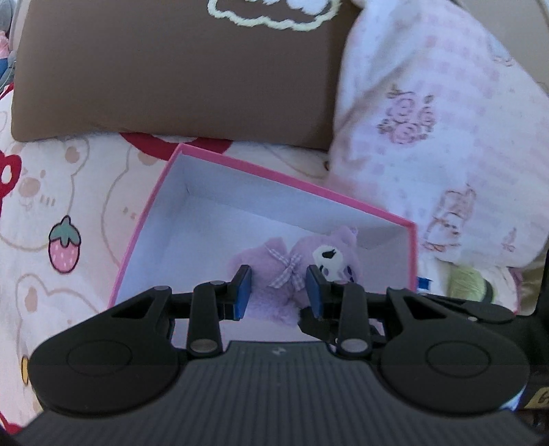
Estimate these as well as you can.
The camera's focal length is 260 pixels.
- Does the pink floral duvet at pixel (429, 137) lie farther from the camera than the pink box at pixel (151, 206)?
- Yes.
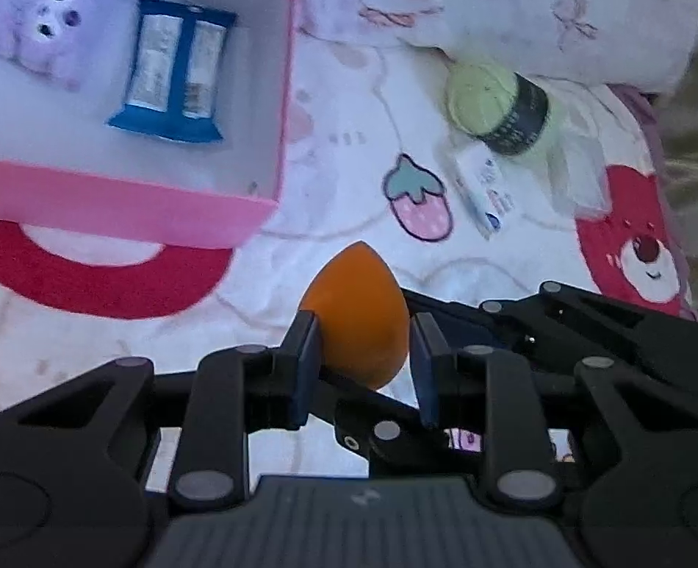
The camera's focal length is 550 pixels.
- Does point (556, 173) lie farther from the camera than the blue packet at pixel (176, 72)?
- Yes.
